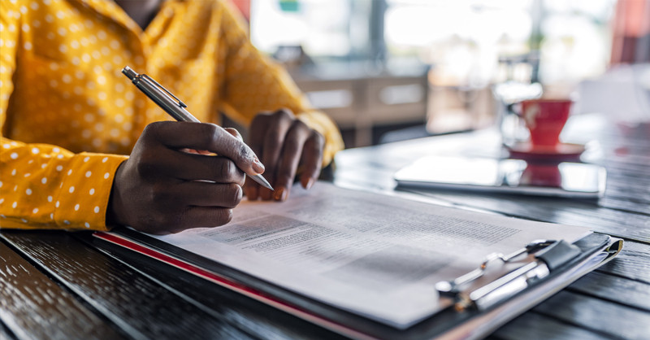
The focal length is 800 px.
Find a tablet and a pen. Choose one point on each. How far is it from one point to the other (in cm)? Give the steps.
Tablet: at (505, 176), depth ≈ 80.6 cm
Pen: at (171, 105), depth ≈ 55.5 cm
Gap in the image plane ≈ 29.2 cm
Depth gap = 80.6 − 55.5 = 25.1 cm
Straight-line distance = √(gap in the image plane² + depth gap²) = √(29.2² + 25.1²) = 38.5 cm
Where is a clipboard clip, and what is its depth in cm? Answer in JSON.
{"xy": [510, 279], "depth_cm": 44.9}
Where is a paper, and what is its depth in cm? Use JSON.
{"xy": [362, 247], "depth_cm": 51.2}
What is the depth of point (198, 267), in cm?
49.4
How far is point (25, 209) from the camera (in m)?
0.619
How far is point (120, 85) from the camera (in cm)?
97.1
